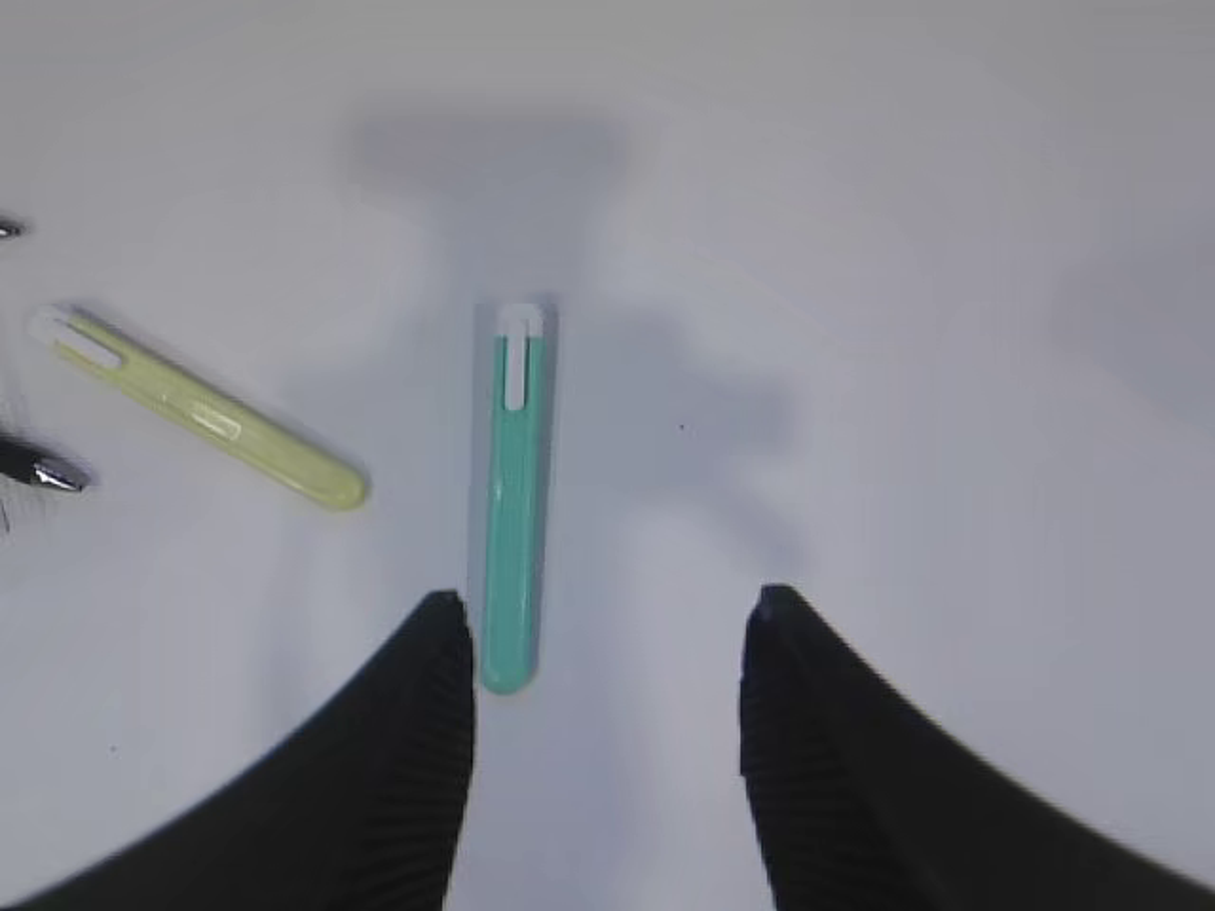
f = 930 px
Operator: If the picture were mirrored vertically, on which side of the teal knife located at (515, 494) would the yellow knife located at (200, 407) show up, left or right?
Robot: left
Operator: Where, right or left, would the yellow knife located at (200, 407) be in a top-bottom flipped copy of the picture?
Robot: left
